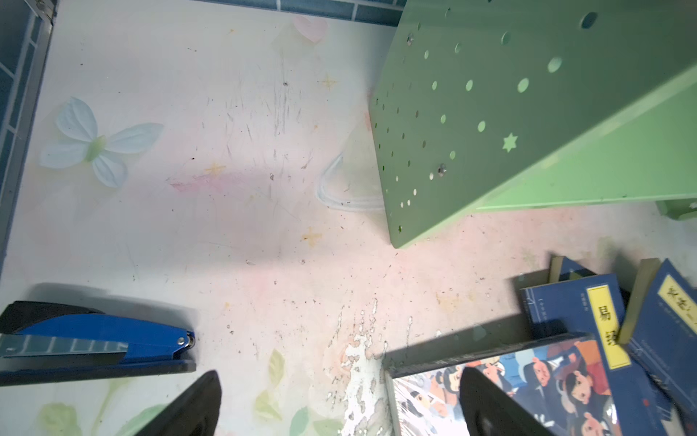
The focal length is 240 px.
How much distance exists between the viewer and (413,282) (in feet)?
0.984

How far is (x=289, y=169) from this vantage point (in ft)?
1.015

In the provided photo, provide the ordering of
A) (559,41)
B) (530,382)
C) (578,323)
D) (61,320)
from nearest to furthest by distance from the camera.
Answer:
(559,41)
(61,320)
(530,382)
(578,323)

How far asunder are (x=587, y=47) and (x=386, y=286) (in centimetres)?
23.4

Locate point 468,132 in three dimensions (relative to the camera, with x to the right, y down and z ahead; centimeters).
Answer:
(8.8, -6.8, 16.7)

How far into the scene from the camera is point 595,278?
315 mm

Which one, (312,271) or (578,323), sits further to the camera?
(578,323)

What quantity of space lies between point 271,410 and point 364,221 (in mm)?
212

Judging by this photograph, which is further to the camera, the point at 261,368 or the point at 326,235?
the point at 326,235

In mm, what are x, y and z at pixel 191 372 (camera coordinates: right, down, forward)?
(-142, 120, 234)

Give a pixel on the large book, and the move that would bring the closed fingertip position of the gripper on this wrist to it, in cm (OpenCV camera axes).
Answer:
(536, 381), offset (20.9, 9.0, 16.4)

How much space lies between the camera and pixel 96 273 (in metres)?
0.241

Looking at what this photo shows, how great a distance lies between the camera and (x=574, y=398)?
0.848ft

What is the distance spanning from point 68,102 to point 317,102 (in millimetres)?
289

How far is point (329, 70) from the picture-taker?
0.361m

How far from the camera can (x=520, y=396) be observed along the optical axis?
9.96 inches

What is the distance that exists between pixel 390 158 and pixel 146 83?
317mm

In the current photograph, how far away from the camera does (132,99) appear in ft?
0.979
